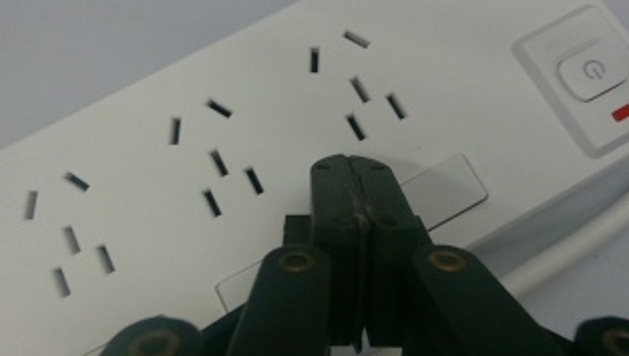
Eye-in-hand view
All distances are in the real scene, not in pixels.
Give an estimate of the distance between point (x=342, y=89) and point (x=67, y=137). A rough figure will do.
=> 0.08 metres.
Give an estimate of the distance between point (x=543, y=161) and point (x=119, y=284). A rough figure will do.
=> 0.12 metres.
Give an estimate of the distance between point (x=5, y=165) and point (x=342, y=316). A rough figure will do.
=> 0.10 metres.
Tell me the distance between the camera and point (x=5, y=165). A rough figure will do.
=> 0.12 metres.
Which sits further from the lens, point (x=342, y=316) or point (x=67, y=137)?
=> Point (x=67, y=137).
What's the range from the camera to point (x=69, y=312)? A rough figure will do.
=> 0.11 metres.
